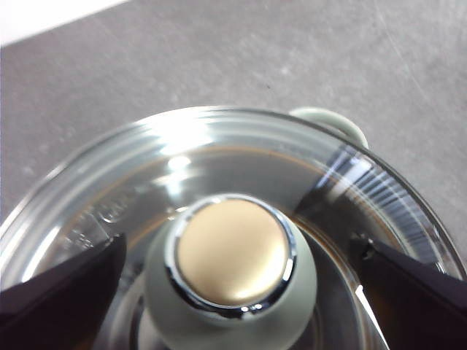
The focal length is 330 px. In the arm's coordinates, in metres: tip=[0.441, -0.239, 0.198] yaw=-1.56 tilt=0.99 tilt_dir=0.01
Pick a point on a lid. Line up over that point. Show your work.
Lid: pixel (132, 181)
Spot straight below the gripper: (238, 242)
Error right in the image ≈ -0.065 m
Error up in the image ≈ 0.062 m
Image right, in the arm's axes = (cos(yaw), sin(yaw)) = (cos(-1.56), sin(-1.56)) = (0.011, -1.000)
Image up, in the arm's axes = (-sin(yaw), cos(yaw)) = (1.000, 0.011)
Move = error right × image right + error up × image up = -0.065 × (0.011, -1.000) + 0.062 × (1.000, 0.011) = (0.061, 0.066) m
Goal = tip + move = (0.441, -0.239) + (0.061, 0.066) = (0.502, -0.173) m
Length of the move = √(0.061² + 0.066²) = 0.090 m
Lined up to begin with (within 0.02 m)? 0.090 ≥ 0.02, so no
